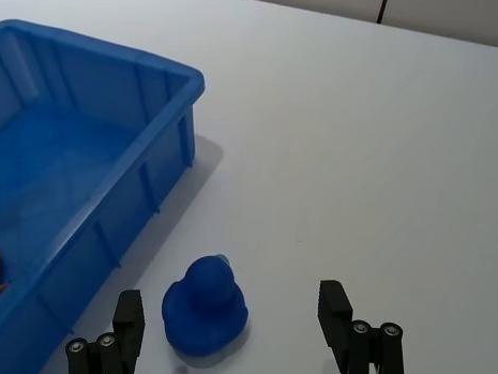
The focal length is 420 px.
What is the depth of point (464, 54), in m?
0.415
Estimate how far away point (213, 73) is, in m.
0.408
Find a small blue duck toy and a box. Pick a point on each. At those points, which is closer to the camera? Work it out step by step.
Small blue duck toy: pixel (205, 302), depth ≈ 21.8 cm
Box: pixel (147, 73), depth ≈ 29.8 cm
Comparison: 21.8 < 29.8
Closer to the camera: small blue duck toy
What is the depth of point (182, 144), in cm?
30.2
